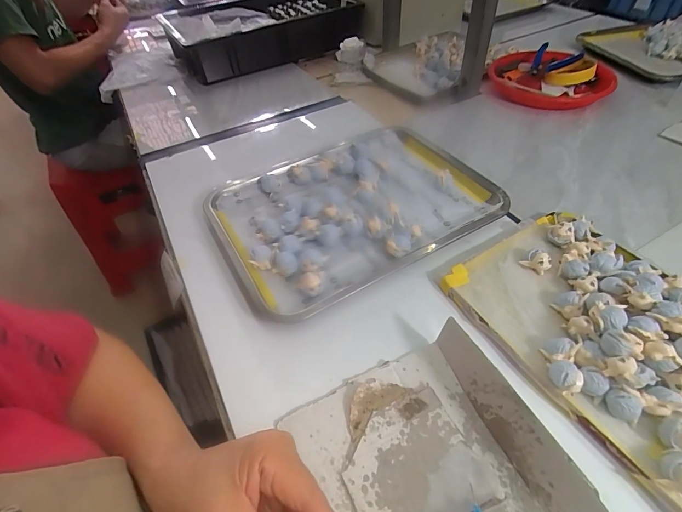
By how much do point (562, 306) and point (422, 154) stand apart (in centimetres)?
30.1

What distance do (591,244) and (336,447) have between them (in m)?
0.354

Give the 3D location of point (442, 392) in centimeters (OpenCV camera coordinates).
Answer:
(9.0, 12.1, 32.0)

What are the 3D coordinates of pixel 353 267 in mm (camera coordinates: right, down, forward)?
(14, 13, 427)

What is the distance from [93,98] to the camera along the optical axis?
1.014 m

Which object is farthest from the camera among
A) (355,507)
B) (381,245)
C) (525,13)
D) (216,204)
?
(525,13)

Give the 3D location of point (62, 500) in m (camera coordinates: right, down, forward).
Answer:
(-0.145, 0.127, 0.187)

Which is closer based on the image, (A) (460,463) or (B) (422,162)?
(A) (460,463)

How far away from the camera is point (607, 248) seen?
40.3 centimetres

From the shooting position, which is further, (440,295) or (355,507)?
(440,295)

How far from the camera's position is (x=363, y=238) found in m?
0.447

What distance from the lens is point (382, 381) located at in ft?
1.078

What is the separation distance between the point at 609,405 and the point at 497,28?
3.622 ft

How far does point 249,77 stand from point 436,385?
868mm

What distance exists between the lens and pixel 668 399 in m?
0.288

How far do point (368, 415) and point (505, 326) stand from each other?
0.554 feet

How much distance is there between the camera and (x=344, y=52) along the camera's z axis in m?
0.863

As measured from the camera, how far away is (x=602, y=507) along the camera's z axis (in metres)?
0.224

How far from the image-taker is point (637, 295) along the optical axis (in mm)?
333

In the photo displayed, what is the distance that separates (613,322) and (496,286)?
109 mm

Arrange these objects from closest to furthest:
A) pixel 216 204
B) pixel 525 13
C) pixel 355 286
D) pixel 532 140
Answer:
1. pixel 355 286
2. pixel 216 204
3. pixel 532 140
4. pixel 525 13

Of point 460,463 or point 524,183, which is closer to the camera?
point 460,463

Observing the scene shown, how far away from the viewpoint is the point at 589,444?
0.294 meters
